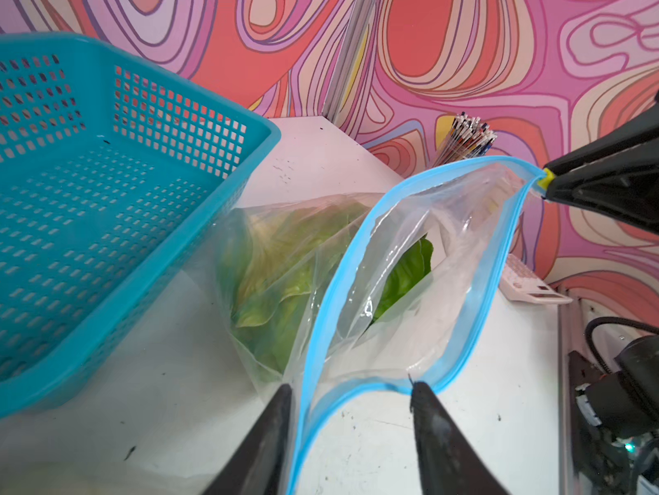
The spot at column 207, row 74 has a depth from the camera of 52.1 cm.
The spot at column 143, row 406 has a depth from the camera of 22.1 cm.
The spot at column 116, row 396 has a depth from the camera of 22.1 cm.
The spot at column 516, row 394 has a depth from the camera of 34.4 cm.
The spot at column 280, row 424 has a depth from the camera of 7.8 cm.
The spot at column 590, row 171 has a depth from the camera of 15.1 cm.
